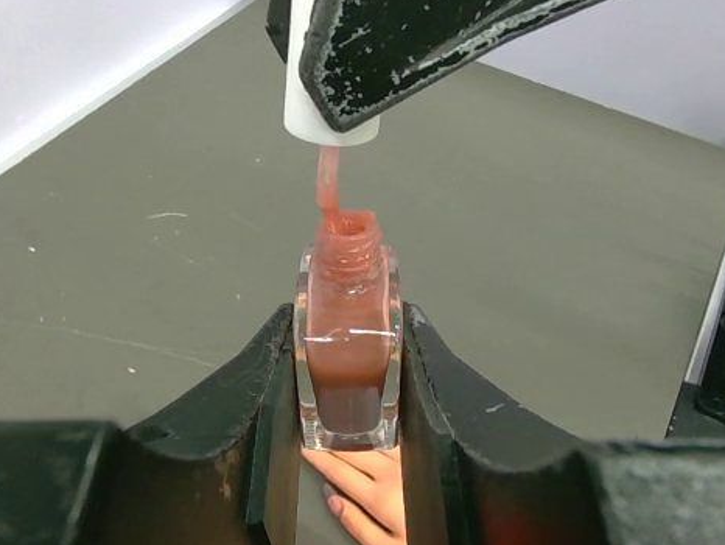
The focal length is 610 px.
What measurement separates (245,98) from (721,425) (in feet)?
2.01

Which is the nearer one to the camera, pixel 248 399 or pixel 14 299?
pixel 248 399

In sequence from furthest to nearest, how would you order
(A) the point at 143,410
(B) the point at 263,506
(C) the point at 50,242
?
(C) the point at 50,242, (A) the point at 143,410, (B) the point at 263,506

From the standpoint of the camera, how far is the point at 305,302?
11.7 cm

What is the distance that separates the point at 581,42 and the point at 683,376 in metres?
0.44

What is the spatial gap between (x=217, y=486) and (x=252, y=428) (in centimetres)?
2.3

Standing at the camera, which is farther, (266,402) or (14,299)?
(14,299)

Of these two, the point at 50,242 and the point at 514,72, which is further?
the point at 514,72

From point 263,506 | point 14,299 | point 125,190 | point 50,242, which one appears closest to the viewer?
point 263,506

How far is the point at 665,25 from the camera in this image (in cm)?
69.6

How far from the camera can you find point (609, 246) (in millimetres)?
620

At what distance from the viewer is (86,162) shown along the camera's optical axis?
676 millimetres

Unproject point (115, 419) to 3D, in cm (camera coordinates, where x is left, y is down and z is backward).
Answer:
(20.1, 11.9, -49.4)

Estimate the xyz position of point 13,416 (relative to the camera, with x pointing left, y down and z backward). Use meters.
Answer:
(0.285, 0.117, -0.491)

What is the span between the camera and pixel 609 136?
727 millimetres

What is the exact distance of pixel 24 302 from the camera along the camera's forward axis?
0.56 m

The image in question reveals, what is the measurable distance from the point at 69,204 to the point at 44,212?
0.085 feet

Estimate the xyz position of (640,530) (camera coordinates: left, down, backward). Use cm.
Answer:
(-1.4, 1.3, -3.2)

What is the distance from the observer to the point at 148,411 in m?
0.50

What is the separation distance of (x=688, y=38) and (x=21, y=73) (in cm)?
76.6

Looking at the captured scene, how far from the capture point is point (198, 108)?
2.431ft

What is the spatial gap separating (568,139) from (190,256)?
457 mm

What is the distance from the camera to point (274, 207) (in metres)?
0.64
